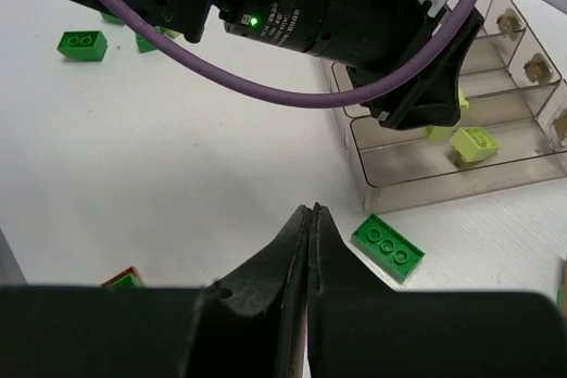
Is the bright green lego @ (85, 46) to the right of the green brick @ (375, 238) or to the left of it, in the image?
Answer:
left
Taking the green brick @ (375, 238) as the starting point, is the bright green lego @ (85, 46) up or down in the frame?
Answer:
up
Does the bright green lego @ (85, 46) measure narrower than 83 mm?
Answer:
yes
